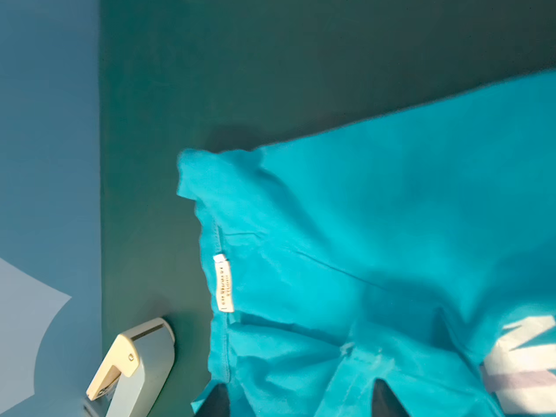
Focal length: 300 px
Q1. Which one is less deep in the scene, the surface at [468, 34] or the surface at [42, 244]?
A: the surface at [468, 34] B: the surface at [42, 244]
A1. A: the surface at [468, 34]

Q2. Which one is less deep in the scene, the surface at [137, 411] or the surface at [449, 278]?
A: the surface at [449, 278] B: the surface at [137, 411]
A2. A: the surface at [449, 278]

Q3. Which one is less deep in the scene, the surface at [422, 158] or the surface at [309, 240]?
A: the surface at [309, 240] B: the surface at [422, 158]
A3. B: the surface at [422, 158]

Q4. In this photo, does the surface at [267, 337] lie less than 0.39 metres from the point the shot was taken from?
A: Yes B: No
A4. A: Yes

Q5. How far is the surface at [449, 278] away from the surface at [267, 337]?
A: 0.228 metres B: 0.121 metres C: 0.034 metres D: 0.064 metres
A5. B: 0.121 metres

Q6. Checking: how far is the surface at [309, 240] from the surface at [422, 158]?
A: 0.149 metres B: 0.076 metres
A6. B: 0.076 metres

